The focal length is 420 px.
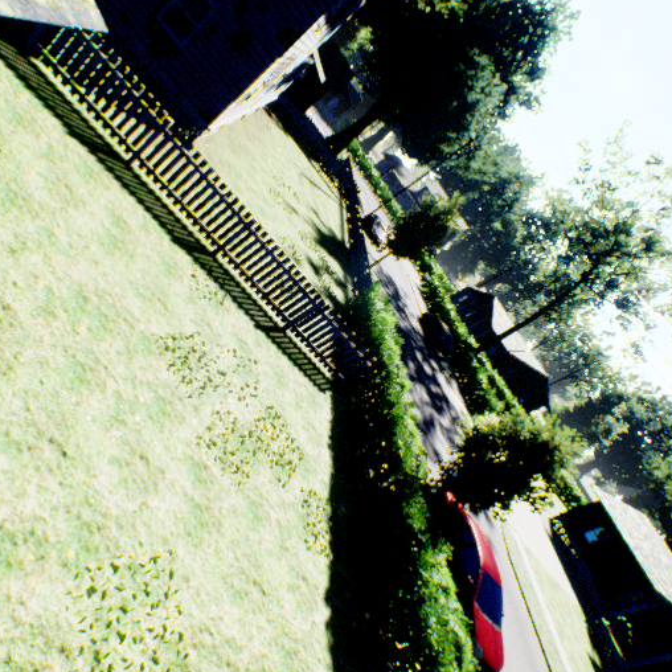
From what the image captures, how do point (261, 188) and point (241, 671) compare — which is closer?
point (241, 671)

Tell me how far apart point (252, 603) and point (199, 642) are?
120cm

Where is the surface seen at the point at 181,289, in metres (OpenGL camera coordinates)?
(-3.62, 1.10, -9.60)

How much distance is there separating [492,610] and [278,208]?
17034 millimetres

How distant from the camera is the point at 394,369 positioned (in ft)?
48.9

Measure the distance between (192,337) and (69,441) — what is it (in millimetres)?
3763

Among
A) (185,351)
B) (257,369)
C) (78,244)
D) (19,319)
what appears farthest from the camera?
(257,369)

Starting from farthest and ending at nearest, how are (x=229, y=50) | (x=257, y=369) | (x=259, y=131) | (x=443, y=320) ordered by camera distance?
(x=443, y=320), (x=259, y=131), (x=229, y=50), (x=257, y=369)

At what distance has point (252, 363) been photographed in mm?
10549

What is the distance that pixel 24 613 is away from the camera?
13.8 ft

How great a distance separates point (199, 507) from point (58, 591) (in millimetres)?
2427

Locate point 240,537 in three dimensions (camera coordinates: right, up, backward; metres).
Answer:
(-1.68, -3.47, -7.28)

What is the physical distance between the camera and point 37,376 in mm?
5579

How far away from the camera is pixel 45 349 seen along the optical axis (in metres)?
5.88

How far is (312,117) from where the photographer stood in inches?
2173

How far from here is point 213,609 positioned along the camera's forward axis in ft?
20.2

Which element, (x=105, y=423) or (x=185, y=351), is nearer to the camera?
(x=105, y=423)

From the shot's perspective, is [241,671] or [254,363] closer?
[241,671]

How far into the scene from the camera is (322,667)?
7.40 metres

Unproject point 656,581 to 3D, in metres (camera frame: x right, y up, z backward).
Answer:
(21.90, -16.84, -31.42)

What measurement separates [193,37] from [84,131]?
5.35 metres

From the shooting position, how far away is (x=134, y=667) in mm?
4868

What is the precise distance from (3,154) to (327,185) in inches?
1193
